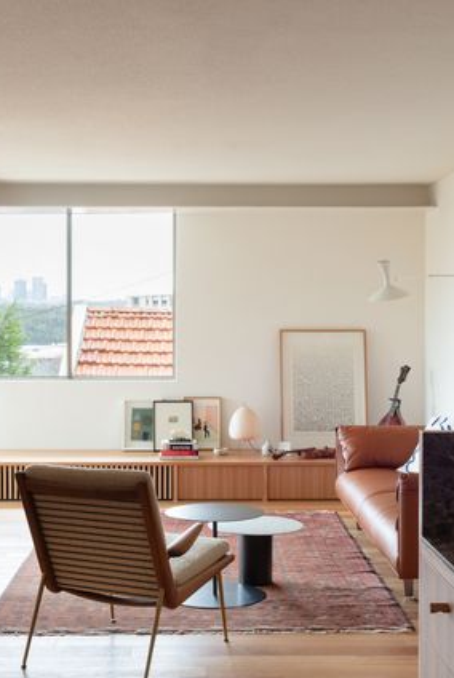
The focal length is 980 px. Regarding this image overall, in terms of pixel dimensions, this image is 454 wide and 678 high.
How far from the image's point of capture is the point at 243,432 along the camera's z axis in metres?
7.82

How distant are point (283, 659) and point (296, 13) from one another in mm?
2651

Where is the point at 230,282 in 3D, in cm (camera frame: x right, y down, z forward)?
(3, -48, 839)

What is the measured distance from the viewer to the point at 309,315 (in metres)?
8.39

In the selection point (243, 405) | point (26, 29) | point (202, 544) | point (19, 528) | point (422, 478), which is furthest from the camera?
point (243, 405)

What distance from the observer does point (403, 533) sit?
4804mm

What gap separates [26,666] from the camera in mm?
4157

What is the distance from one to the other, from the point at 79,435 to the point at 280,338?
1.90 metres

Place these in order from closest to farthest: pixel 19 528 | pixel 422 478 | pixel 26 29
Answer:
1. pixel 422 478
2. pixel 26 29
3. pixel 19 528

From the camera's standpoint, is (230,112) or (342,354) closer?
(230,112)

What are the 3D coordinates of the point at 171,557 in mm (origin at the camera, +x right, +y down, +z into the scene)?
(-231, 912, 4128)

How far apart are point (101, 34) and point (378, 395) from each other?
17.3 feet

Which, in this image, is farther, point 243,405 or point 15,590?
point 243,405

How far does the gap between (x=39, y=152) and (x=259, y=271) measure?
271cm

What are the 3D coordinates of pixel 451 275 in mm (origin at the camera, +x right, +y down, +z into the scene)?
(1536, -433, 6766)

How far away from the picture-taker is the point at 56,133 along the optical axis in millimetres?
5561

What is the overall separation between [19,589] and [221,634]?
1327mm

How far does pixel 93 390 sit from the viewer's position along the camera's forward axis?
8361 mm

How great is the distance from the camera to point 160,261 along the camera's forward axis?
840 centimetres

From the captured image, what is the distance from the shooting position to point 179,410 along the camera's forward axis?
8.29 metres

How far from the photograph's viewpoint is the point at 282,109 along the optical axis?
16.2ft

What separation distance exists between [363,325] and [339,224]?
0.88 metres

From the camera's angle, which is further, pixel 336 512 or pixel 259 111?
pixel 336 512
